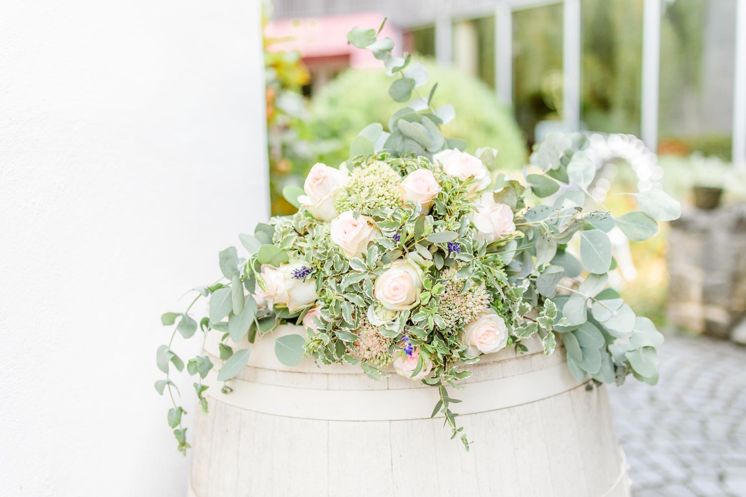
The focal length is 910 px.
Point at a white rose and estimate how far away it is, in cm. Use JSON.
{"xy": [286, 287], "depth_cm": 115.4}
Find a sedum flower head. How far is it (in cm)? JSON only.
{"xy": [371, 188], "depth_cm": 117.4}
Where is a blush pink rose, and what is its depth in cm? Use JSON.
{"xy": [465, 168], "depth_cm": 120.6}
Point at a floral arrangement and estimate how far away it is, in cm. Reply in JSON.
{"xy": [428, 262], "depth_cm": 111.1}
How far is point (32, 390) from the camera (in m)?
1.15
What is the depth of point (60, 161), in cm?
120.5
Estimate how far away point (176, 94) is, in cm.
145.6
